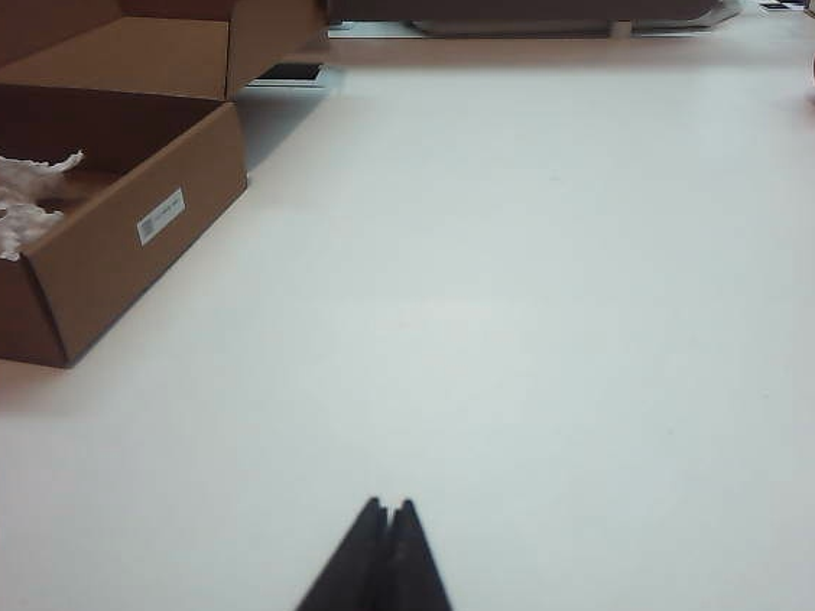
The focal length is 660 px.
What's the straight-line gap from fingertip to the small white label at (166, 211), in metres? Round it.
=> 0.31
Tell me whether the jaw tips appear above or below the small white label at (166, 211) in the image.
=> below
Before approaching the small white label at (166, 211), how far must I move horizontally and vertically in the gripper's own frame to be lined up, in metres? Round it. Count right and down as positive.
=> [-0.15, 0.08]
